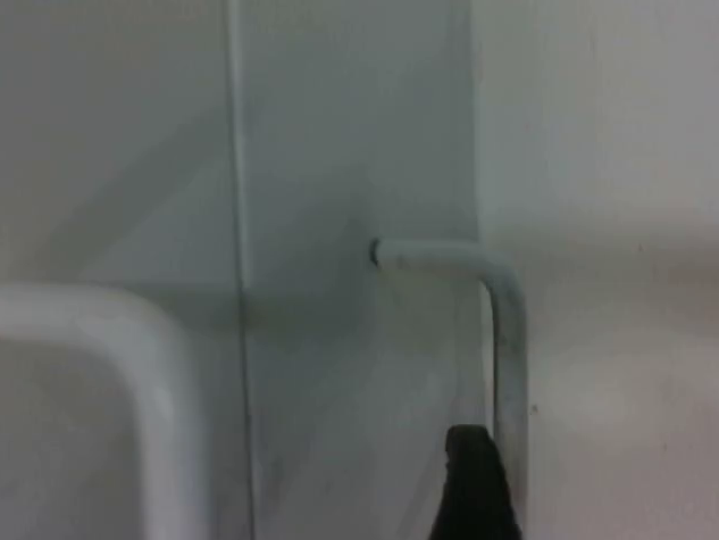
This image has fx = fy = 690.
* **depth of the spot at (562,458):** 18.4 cm
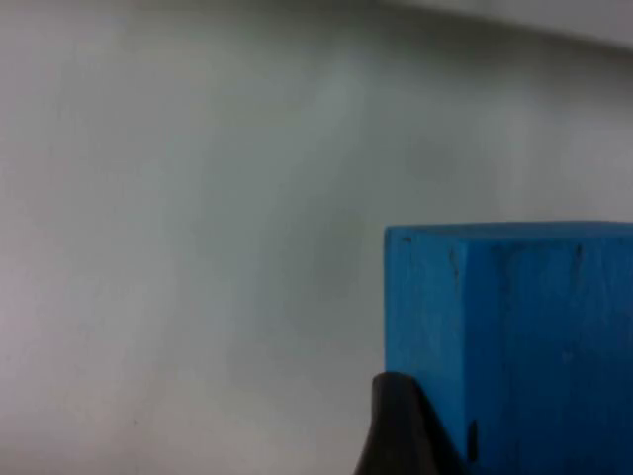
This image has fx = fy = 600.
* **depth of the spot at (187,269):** 22.1 cm
